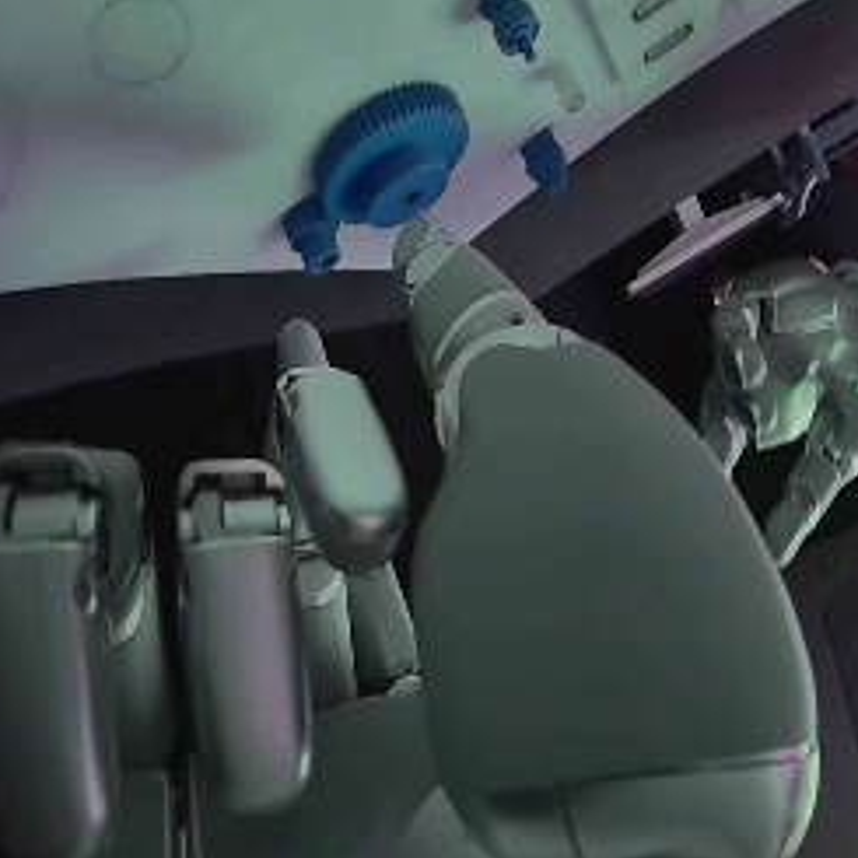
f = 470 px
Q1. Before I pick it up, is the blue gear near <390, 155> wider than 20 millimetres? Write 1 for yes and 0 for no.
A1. 1

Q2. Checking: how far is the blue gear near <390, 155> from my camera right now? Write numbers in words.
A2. one hundred fifty-two millimetres

